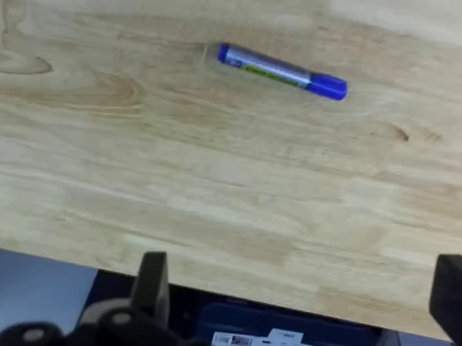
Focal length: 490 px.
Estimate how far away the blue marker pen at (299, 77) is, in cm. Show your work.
True span ≈ 12.8 cm
Endpoints: (218, 51), (346, 92)
Apparent span = √((346 - 218)² + (92 - 51)²) = 134 px
Depth = focal length · true span / apparent span = 490 · 12.8 / 134 = 46.8 cm
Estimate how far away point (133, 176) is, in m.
0.57
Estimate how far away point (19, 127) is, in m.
0.55
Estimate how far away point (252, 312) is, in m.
0.87
